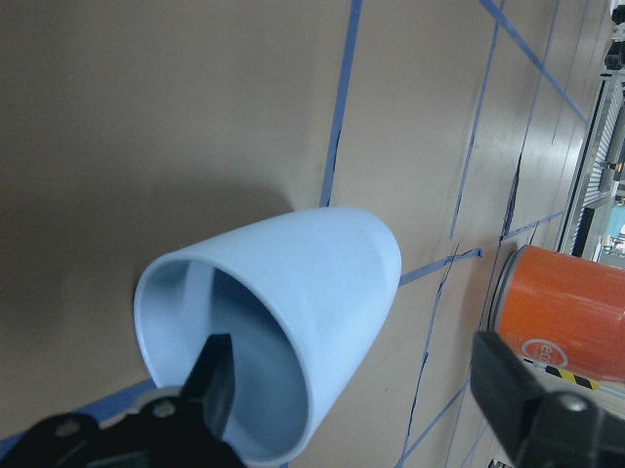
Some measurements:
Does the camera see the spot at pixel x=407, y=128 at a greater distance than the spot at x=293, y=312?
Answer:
yes
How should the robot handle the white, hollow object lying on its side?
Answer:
Grip it gently by its wall and lift it slowly so that it doesn't roll away or get dropped.
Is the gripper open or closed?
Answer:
It is open.
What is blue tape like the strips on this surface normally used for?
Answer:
It is normally used for marking out lines or areas, or for masking when painting.
